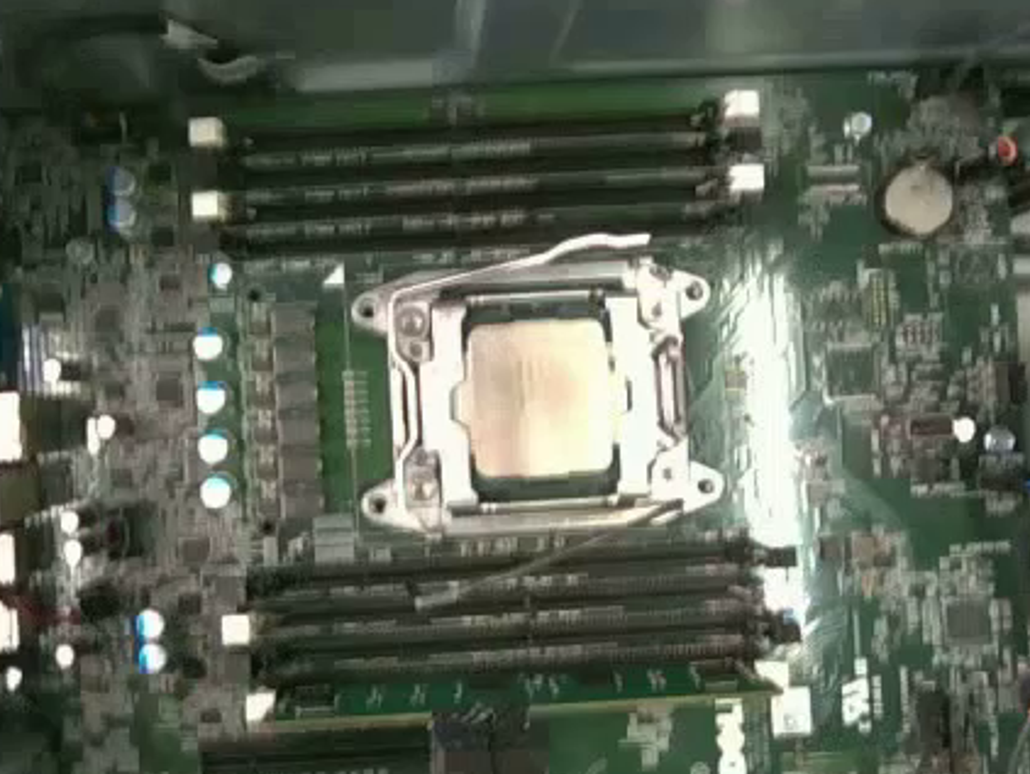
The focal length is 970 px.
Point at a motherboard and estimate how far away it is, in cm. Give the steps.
Position in the image: (565, 416)
Edges: (28, 541), (1020, 496)
Span in the image = sqrt((1020 - 28)**2 + (541 - 496)**2) = 993 px
Real span ~ 33.7 cm
Distance from the camera = focal length * real span / span in the image = 970 * 33.7 / 993 = 32.9 cm
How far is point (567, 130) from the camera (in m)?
0.33
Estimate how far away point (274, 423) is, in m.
0.32
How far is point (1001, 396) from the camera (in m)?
0.33
